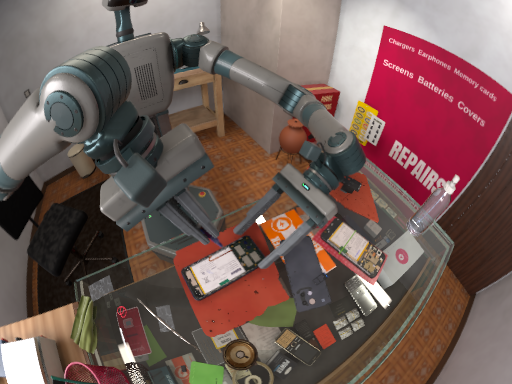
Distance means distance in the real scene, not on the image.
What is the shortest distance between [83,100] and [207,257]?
354mm

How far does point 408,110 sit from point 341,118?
0.768m

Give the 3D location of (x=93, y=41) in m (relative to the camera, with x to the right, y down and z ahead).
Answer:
(-1.669, -1.546, 1.153)

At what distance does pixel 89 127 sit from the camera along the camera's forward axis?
108 millimetres

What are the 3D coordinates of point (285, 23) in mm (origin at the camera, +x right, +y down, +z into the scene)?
(226, -1290, 1148)

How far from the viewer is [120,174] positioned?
0.103 m

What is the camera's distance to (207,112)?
7.387 ft

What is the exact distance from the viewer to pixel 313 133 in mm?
451

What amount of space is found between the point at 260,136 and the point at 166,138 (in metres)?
2.011

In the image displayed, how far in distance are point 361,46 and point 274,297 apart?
197.5 cm

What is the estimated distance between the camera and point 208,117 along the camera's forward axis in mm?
2162

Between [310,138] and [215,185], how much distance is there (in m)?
1.035

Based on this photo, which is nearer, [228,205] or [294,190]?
[294,190]

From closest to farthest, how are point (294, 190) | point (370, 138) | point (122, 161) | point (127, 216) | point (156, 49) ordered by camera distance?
point (122, 161) < point (127, 216) < point (294, 190) < point (156, 49) < point (370, 138)

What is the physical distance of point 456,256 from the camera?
3.613 feet

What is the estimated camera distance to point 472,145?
31.70 inches

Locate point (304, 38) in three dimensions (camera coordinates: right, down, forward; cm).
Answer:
(40.9, -129.4, 131.6)

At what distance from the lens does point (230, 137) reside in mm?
2315

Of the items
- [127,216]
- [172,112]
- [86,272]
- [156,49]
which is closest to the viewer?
[127,216]

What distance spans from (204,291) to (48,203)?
272.2cm

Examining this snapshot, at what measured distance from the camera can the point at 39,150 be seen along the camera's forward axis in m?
0.104

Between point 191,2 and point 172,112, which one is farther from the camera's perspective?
point 172,112

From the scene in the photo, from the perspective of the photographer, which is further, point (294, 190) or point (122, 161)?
point (294, 190)
